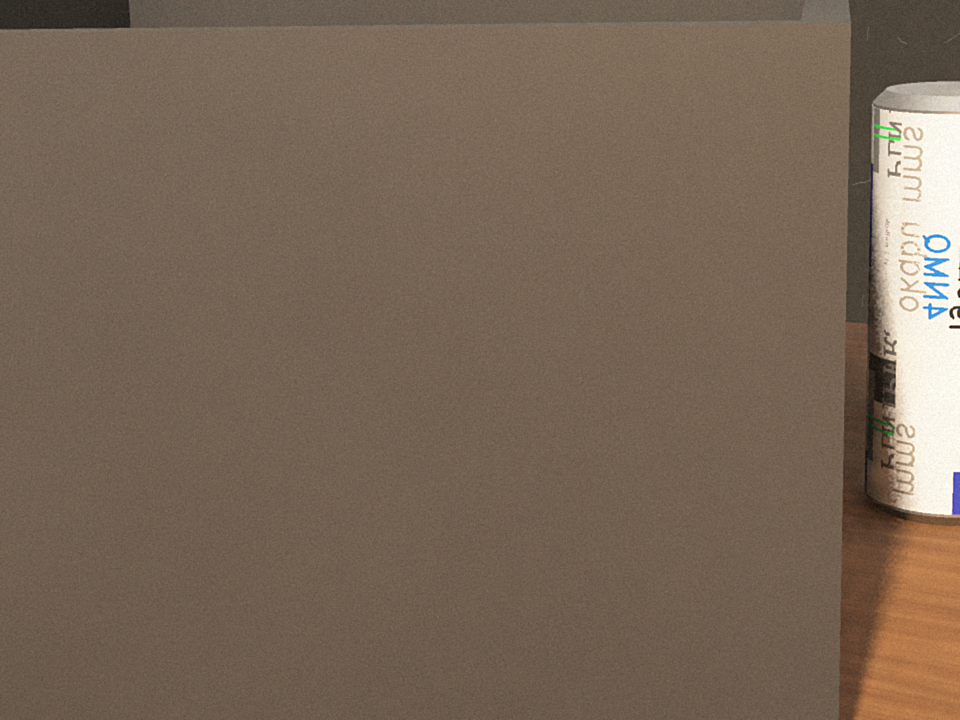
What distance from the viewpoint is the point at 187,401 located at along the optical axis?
0.47m

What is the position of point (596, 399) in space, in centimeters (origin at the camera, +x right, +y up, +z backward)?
(2.6, -0.9, -45.4)

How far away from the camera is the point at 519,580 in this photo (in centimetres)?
46.7

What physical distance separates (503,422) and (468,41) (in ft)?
0.28

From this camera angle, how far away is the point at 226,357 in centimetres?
46.6

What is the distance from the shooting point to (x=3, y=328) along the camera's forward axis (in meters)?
0.47

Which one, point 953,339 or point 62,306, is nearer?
point 62,306

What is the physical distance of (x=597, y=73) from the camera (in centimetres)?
43.8

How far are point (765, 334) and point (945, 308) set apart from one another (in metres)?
0.20

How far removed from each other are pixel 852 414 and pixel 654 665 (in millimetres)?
334

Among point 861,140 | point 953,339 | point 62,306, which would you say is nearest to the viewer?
point 62,306

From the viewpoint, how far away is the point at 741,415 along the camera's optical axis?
44.9 centimetres

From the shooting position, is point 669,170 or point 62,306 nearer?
point 669,170

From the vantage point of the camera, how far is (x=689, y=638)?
463 millimetres

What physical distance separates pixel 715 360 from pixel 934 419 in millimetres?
209

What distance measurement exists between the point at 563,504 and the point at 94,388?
111 millimetres

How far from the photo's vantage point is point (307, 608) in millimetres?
477

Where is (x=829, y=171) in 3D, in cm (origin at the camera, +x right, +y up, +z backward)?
(7.3, 4.0, -43.4)

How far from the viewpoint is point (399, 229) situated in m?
0.45

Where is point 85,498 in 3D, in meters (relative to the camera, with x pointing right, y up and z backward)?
(-0.092, -0.032, -0.480)

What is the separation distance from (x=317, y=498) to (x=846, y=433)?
33.2 centimetres

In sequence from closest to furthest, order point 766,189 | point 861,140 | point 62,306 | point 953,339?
point 766,189, point 62,306, point 953,339, point 861,140
